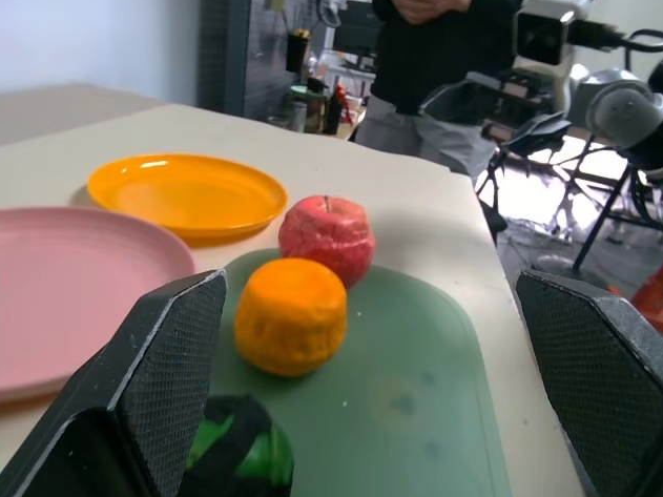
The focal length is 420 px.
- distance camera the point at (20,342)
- ~23.7 centimeters
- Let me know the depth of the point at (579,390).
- ~7.5 centimeters
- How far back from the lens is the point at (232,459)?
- ~14.5 centimeters
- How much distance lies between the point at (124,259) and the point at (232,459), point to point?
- ~22.9 centimeters
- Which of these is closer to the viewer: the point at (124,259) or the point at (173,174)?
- The point at (124,259)
